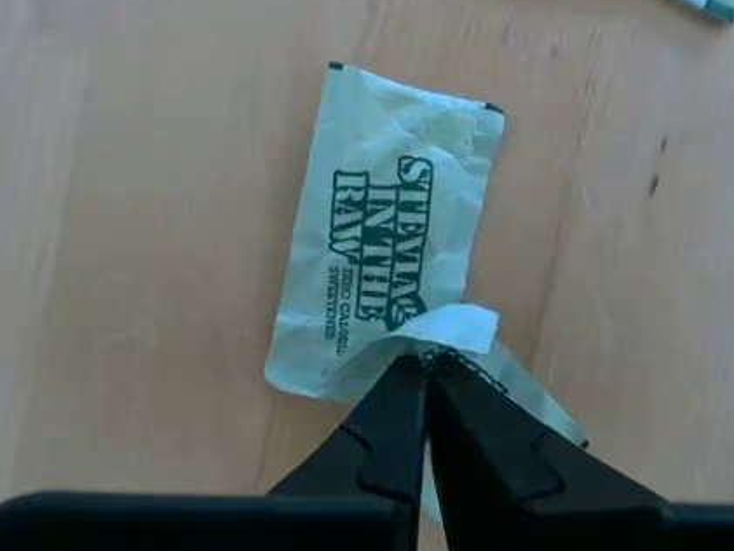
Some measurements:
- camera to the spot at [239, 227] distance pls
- about 4.3 in
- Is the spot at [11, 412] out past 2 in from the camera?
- yes
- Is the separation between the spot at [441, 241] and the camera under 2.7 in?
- no
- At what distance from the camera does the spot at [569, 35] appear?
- about 4.3 in
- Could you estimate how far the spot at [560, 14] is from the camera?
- about 4.3 in
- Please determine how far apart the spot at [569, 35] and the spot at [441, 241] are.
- about 1.9 in
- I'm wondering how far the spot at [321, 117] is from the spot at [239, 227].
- about 1.0 in
